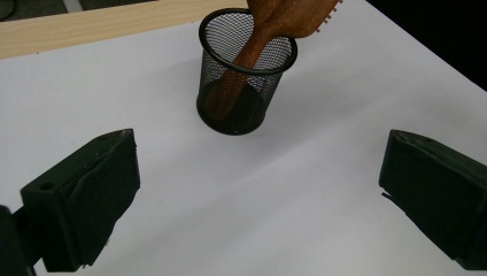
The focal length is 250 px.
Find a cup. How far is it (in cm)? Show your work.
Pixel: (227, 25)
Edges: (202, 54), (273, 92)
Apparent span = √((273 − 202)² + (92 − 54)²) = 81 px
Real span ≈ 7.4 cm
Depth = focal length × real span ÷ apparent span = 250 × 7.4 ÷ 81 = 22.8 cm
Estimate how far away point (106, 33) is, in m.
0.353
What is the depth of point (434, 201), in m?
0.071
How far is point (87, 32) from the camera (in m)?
0.347
